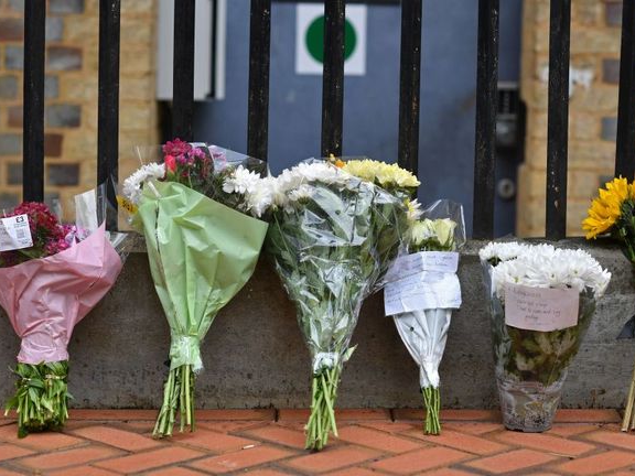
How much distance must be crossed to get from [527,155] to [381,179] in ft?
10.2

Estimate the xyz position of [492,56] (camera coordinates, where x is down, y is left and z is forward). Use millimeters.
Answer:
(-562, -542, 4080)

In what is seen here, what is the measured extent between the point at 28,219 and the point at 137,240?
0.40m

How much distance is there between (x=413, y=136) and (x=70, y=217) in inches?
42.6

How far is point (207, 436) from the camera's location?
3687 millimetres

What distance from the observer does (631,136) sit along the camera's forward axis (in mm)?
4095

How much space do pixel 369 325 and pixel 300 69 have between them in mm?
3055

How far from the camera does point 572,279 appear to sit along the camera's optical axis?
360cm

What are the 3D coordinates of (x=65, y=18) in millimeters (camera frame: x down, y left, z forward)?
(-1078, 1234, 6471)

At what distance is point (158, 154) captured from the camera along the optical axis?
385cm

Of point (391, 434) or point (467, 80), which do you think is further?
point (467, 80)

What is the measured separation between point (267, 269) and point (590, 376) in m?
1.04

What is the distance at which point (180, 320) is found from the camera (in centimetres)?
373

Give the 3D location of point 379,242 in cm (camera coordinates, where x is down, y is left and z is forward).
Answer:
(1, -18, 373)

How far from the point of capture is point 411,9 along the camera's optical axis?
13.3 ft

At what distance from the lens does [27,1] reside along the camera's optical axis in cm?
405

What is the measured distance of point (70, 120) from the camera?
658cm

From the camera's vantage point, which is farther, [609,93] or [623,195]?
[609,93]

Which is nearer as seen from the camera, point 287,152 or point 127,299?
point 127,299

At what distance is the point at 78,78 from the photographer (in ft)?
21.4

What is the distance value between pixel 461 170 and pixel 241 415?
128 inches
